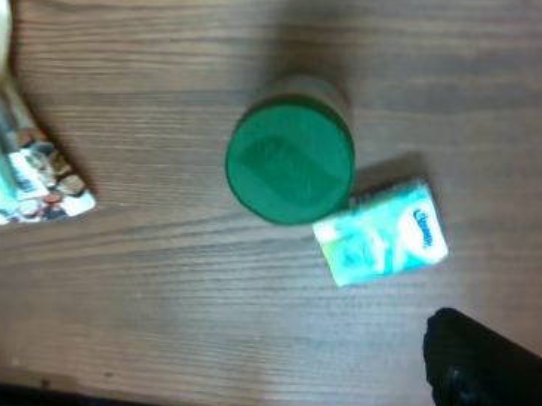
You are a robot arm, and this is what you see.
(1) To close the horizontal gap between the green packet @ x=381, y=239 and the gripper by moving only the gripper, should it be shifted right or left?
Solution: right
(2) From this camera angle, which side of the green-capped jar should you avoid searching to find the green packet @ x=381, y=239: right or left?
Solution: left
